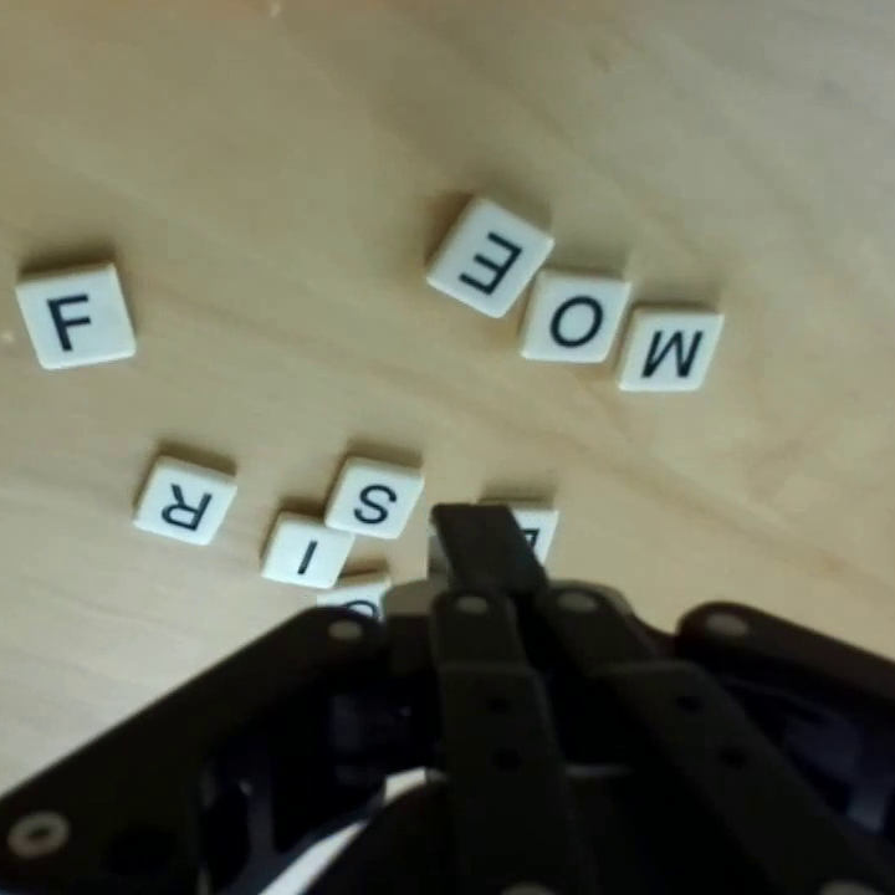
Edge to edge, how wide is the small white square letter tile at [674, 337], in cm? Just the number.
2.0

